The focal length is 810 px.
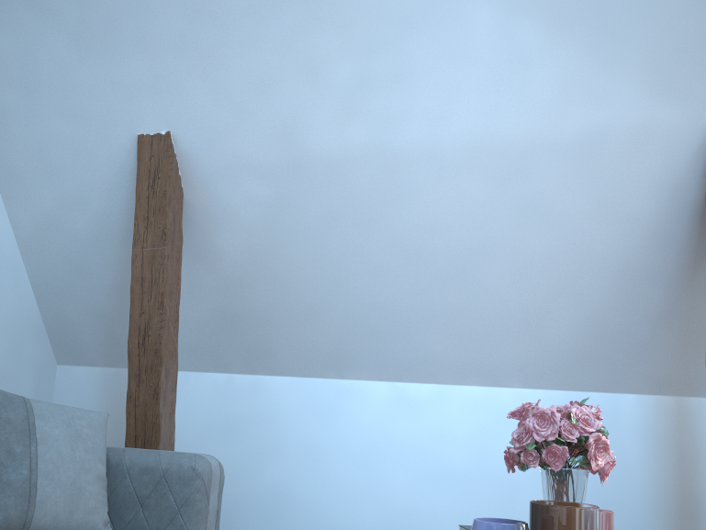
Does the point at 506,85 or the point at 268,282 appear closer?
the point at 506,85

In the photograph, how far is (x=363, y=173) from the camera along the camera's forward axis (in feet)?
10.6

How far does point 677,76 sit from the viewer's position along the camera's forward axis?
2778mm

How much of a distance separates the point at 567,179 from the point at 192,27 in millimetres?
1533

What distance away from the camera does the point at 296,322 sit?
3.66 metres

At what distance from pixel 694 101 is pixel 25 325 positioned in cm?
306

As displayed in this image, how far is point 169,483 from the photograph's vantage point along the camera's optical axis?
9.08ft

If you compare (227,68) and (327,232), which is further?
(327,232)

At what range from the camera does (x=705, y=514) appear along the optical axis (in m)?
3.28

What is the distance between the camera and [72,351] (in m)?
4.05

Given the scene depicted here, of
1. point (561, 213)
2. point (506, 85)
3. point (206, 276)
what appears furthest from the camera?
point (206, 276)

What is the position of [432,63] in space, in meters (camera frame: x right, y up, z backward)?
(0.29, 0.73, -2.95)

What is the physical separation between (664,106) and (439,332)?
1299 mm

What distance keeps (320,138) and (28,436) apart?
4.94 feet

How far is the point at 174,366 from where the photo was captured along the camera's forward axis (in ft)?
11.1

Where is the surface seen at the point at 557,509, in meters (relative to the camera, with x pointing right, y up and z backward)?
(0.37, -0.44, -1.46)

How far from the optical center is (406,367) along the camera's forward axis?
3.64m

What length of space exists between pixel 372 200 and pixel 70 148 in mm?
1324

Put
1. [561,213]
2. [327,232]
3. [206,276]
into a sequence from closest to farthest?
[561,213]
[327,232]
[206,276]

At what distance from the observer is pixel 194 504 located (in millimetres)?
2750

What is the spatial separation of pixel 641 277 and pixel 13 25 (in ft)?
8.81

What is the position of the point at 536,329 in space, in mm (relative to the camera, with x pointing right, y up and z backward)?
(765, -267, -3391)

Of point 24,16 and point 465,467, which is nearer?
point 24,16
